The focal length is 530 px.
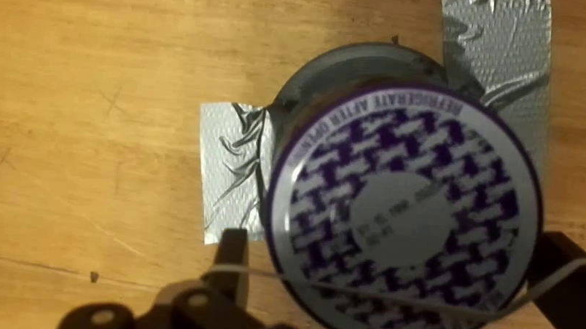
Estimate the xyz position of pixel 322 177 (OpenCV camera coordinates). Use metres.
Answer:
(0.007, 0.003, 0.124)

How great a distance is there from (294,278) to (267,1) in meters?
0.16

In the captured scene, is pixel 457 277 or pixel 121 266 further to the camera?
pixel 121 266

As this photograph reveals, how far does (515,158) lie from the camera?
11.9 centimetres

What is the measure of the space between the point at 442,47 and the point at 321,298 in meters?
0.16

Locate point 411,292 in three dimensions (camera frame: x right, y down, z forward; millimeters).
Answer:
(28, 31, 126)

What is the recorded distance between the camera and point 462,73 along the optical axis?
24.5 centimetres

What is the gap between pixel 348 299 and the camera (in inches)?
5.02

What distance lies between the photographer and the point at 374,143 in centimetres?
12.2

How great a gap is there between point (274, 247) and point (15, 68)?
20.0cm

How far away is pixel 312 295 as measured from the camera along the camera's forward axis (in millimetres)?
128

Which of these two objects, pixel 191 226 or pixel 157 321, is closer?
pixel 157 321

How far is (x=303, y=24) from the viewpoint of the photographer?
9.78 inches

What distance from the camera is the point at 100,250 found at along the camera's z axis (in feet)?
0.88

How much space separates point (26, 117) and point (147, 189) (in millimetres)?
70

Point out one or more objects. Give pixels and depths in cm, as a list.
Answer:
- thin pale elastic (451, 308): 12.5 cm

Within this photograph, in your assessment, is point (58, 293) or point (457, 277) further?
point (58, 293)

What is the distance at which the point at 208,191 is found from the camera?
0.856 feet
